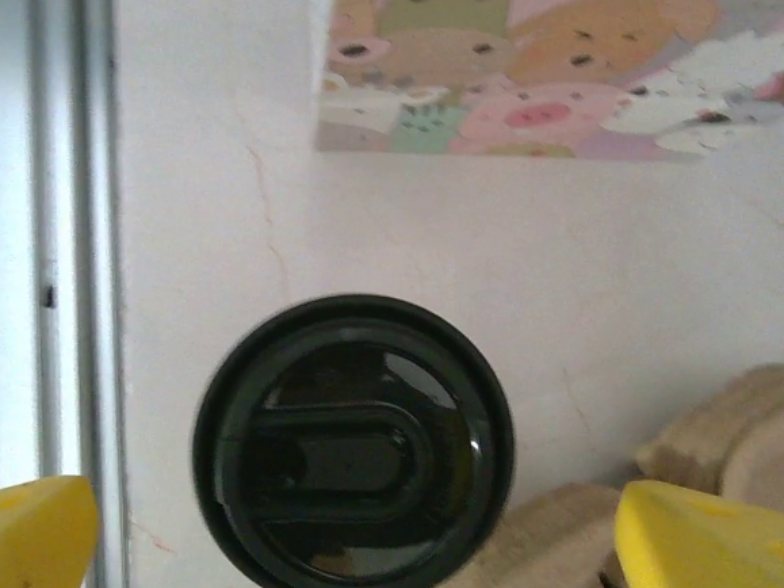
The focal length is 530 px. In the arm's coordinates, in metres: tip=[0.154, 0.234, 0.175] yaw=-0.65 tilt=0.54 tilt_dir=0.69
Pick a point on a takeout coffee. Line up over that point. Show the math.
Takeout coffee: at (351, 449)
Going straight down, the gripper lands at: (330, 450)
Offset right in the picture: about 0.005 m
Offset up in the picture: about 0.000 m
Picture right, in the arm's axes = (cos(yaw), sin(yaw)) = (cos(-0.65), sin(-0.65)) = (0.796, -0.605)
Picture up, in the arm's axes = (-sin(yaw), cos(yaw)) = (0.605, 0.796)
Move = offset right * picture right + offset up * picture up = 0.005 * (0.796, -0.605) + 0.000 * (0.605, 0.796) = (0.004, -0.003) m
New position = tip + move = (0.154, 0.234) + (0.004, -0.003) = (0.158, 0.231) m
Length of the move = sqrt(0.004^2 + (-0.003)^2) = 0.005 m
Lined up before moving (within 0.02 m)? 0.005 < 0.02, so yes
